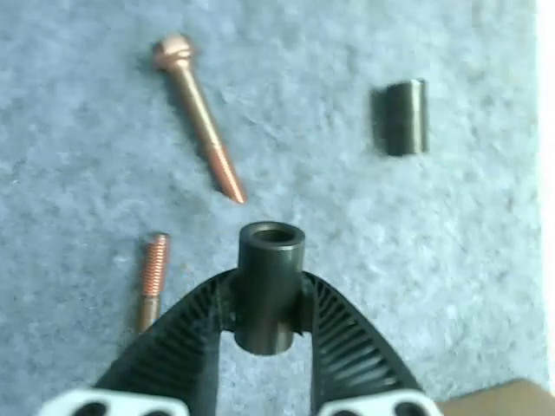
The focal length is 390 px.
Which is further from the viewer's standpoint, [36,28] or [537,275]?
[537,275]

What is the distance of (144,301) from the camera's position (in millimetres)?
174

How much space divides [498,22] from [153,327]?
210mm

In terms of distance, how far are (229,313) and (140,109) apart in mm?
100

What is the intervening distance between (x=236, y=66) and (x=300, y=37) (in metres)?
0.032

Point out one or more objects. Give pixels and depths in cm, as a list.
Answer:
- sleeve (271, 251): 10.5 cm

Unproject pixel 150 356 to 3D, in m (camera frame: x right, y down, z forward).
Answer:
(-0.030, 0.032, 0.086)

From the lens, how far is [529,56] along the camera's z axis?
8.01 inches

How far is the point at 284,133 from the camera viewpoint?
0.593 ft

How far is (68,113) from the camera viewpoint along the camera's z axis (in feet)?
0.524

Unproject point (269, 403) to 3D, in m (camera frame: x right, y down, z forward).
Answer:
(-0.010, 0.101, 0.202)

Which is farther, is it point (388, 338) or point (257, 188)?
point (388, 338)

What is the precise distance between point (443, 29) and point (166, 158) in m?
0.145

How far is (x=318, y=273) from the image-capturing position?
0.645 feet

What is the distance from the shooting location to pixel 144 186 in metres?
0.171

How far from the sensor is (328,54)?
7.04 inches

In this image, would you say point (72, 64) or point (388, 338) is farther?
point (388, 338)

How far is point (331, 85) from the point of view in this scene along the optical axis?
0.182 meters
